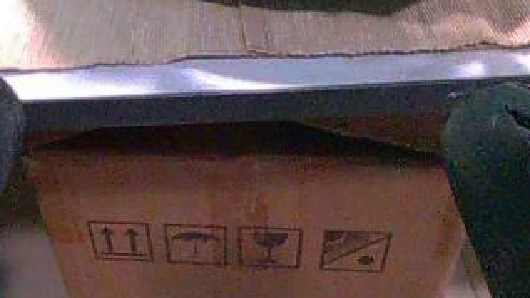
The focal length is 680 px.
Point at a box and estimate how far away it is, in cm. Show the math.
Position in the image: (258, 272)
Endpoints: (64, 280), (441, 292)
Size in pixels = √((441 − 64)² + (292 − 280)²) = 377 px
Real size ≈ 30.4 cm
Distance = focal length × real size ÷ size in pixels = 680 × 30.4 ÷ 377 = 54.8 cm
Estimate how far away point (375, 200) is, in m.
0.46
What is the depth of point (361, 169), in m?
0.44
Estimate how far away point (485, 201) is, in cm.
8.6
